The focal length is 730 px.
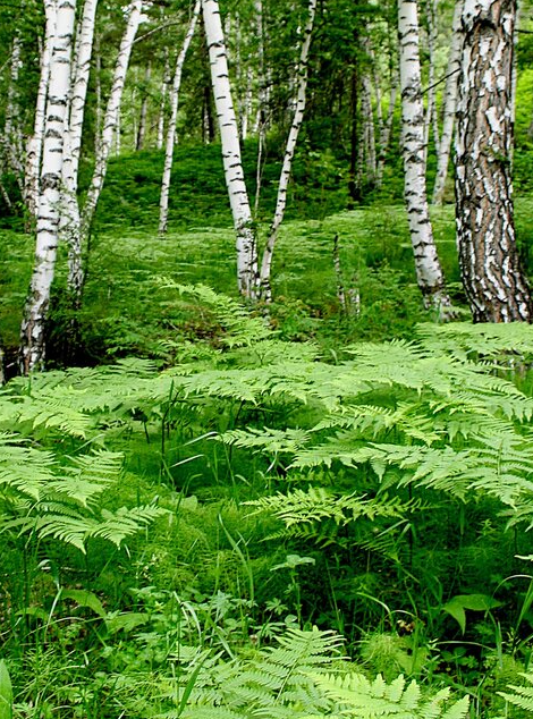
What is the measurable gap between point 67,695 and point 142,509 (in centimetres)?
76

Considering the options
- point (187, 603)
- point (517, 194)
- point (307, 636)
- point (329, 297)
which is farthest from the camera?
point (517, 194)

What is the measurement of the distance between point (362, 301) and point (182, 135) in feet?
94.9

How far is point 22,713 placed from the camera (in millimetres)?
2446

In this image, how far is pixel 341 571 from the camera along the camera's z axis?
3128 millimetres

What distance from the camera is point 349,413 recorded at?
3.41 meters

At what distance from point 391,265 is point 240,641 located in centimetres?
779

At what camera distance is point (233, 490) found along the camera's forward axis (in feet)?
12.3

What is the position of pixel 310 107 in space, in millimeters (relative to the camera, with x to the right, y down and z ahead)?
(1308, -7727, 21730)

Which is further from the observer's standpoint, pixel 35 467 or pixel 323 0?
pixel 323 0

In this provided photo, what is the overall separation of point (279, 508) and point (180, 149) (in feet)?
83.3

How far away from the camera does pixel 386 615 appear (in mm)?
2882

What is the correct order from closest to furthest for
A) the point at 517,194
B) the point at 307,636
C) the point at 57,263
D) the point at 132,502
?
1. the point at 307,636
2. the point at 132,502
3. the point at 57,263
4. the point at 517,194

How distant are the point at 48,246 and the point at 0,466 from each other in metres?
4.38

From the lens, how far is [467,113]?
5.11m

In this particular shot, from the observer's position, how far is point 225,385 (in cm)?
382

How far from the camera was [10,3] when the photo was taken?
1257 centimetres

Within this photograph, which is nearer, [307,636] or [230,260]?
[307,636]

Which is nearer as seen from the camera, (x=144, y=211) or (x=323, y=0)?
(x=323, y=0)

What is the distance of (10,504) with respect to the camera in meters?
3.17

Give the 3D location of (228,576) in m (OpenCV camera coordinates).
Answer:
(-0.17, 0.89, 3.11)

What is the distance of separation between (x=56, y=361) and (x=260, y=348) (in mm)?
3388

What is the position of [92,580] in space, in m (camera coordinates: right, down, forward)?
(-0.73, 0.91, 3.07)
